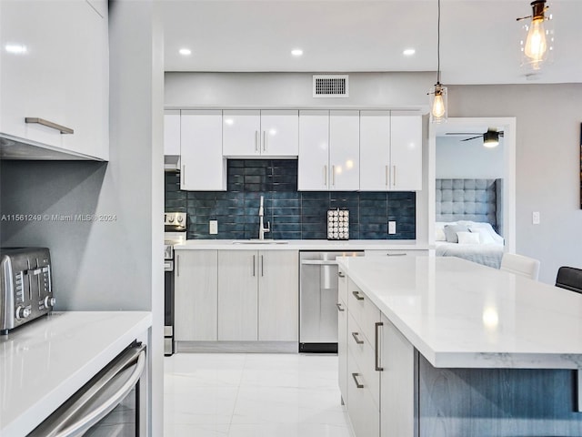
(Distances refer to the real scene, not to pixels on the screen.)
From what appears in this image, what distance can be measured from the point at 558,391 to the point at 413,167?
10.1 ft

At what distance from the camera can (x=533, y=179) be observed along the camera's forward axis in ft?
14.5

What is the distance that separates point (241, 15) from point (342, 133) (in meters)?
1.53

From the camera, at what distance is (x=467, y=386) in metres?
1.17

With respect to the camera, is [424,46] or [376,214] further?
[376,214]

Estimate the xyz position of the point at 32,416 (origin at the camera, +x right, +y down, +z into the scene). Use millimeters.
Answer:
(-494, 378, 813)

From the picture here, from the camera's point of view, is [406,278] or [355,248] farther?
[355,248]

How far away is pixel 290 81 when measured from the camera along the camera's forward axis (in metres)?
4.00

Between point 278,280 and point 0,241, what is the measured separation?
2508mm

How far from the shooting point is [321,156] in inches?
160

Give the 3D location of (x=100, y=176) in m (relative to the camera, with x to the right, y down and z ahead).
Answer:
(-0.73, -0.16, 1.62)

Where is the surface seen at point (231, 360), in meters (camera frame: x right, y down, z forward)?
(-0.52, 1.22, 3.69)

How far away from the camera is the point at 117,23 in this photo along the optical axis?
161 centimetres

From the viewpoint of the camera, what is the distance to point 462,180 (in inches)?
316

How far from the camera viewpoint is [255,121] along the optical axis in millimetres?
4059

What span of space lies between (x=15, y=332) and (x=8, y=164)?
665 millimetres

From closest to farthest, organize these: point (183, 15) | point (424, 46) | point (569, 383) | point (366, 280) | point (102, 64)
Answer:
point (569, 383) < point (102, 64) < point (366, 280) < point (183, 15) < point (424, 46)

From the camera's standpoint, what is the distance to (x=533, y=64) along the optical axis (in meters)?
1.80

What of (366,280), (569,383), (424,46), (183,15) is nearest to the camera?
(569,383)

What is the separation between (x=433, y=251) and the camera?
3980 millimetres

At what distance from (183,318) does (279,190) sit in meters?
1.56

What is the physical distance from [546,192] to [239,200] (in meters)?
3.18

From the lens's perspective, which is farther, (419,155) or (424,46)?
(419,155)
